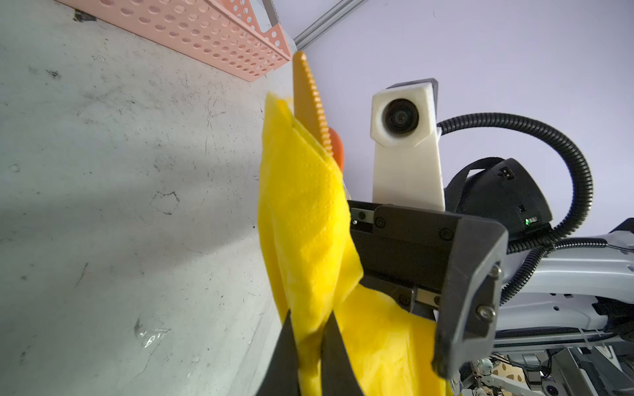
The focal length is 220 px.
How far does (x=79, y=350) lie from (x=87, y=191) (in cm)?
9.2

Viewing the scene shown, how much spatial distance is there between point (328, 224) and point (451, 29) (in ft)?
2.533

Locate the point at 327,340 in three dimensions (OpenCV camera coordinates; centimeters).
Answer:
(0.5, 4.5, 7.4)

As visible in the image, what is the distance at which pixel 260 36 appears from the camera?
280 millimetres

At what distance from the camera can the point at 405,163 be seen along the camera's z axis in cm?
14.8

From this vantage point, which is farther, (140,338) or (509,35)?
(509,35)

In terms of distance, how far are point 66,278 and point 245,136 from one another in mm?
240

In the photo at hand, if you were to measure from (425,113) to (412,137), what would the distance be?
14 millimetres

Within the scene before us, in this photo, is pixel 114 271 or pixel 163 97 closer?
pixel 114 271

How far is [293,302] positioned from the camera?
7.7 centimetres

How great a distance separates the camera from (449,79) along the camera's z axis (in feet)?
2.025

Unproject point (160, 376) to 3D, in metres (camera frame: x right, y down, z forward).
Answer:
(-0.105, 0.118, 0.155)

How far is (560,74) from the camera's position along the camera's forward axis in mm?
524

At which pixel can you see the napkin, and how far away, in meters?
[301,205], 0.076 meters

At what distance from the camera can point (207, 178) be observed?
245 mm

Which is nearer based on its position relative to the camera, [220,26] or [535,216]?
[535,216]

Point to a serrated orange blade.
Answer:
[309,92]

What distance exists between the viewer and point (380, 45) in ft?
2.227

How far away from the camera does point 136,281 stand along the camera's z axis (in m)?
0.160
